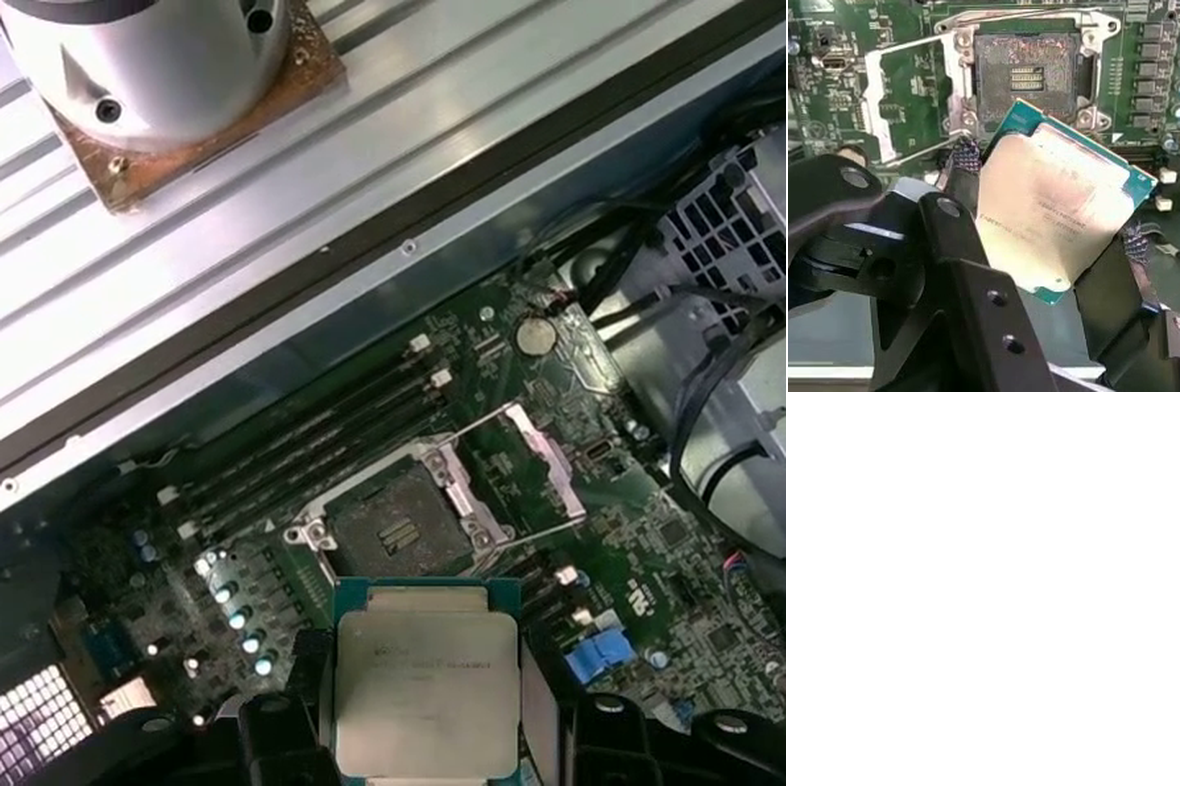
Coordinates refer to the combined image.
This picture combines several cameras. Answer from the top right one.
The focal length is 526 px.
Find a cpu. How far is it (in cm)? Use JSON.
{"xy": [1055, 203], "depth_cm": 14.0}
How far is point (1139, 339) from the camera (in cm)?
11.9
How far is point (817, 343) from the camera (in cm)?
25.1
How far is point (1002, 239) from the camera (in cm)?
14.6
